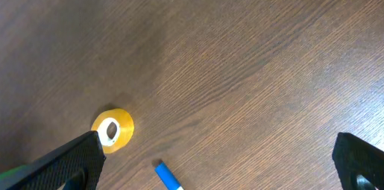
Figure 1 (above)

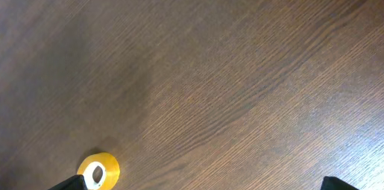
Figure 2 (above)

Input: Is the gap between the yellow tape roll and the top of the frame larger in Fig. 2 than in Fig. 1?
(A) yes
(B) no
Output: A
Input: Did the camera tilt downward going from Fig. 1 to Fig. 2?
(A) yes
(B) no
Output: B
